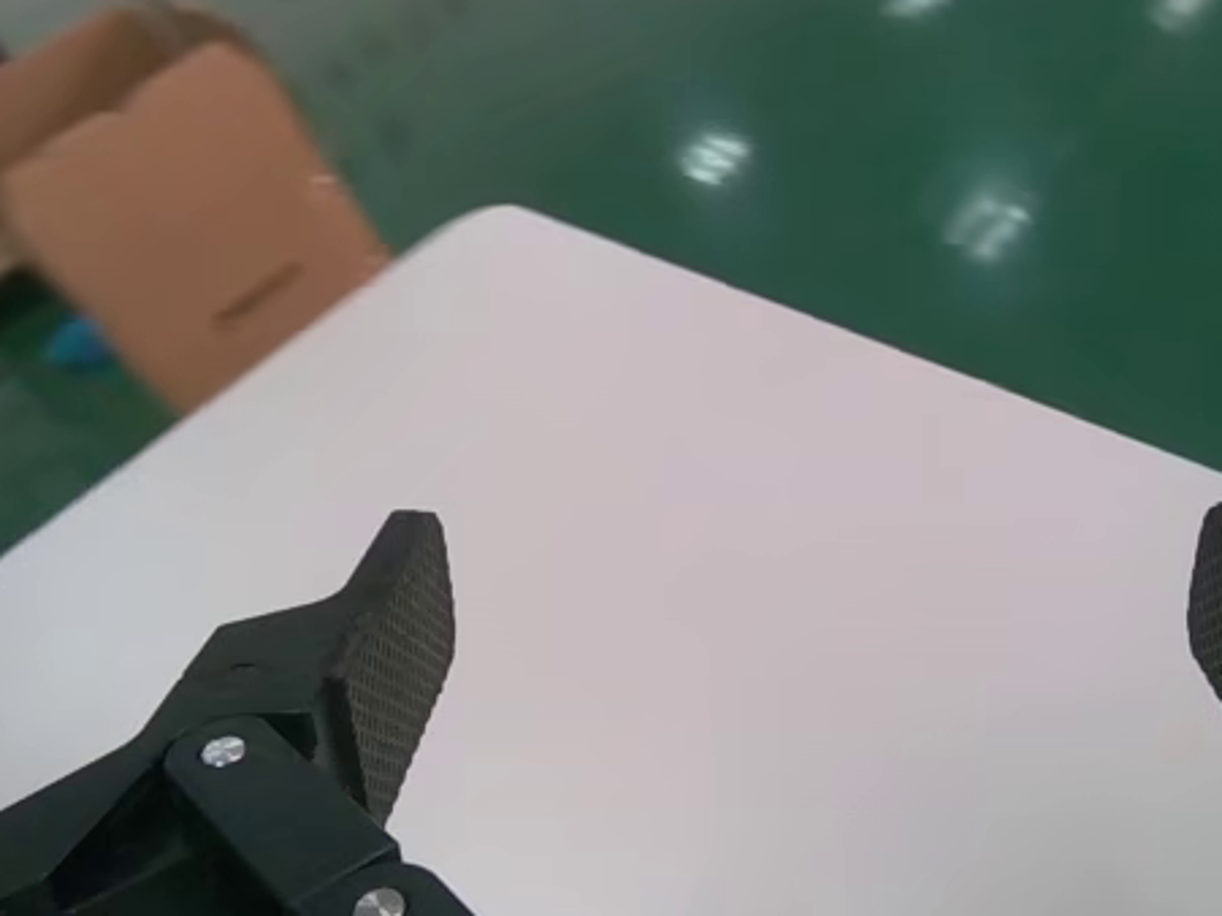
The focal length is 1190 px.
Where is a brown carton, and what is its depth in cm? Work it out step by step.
Pixel: (128, 147)
Edges: (44, 273), (282, 93)
Apparent size = sqrt((282 - 44)^2 + (273 - 93)^2) = 298 px
Actual size: about 26.5 cm
Distance = focal length * actual size / apparent size = 1190 * 26.5 / 298 = 105.8 cm
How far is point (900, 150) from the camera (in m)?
1.883
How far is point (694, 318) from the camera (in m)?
0.686
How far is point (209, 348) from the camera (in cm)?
116.0
